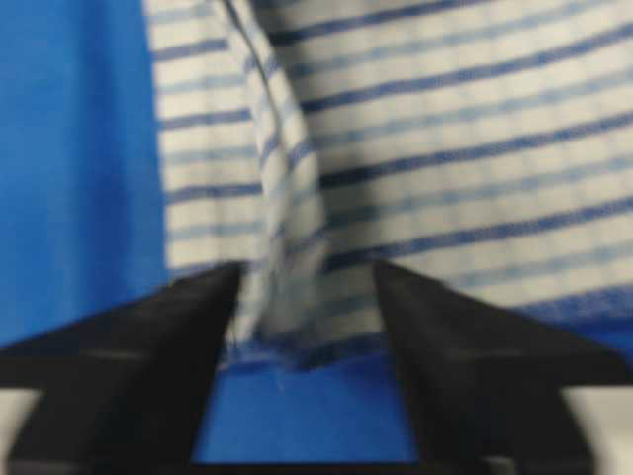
Comparing the spot at pixel (129, 19) with the spot at pixel (543, 367), the nearer to the camera is the spot at pixel (543, 367).
The distance from the camera to the spot at pixel (416, 421) is 0.12 metres.
The distance separating the spot at pixel (543, 367) and the spot at pixel (209, 327) is roughly 0.06 metres.
Relative to the camera, the spot at pixel (501, 380) sits at a depth of 0.08 metres.
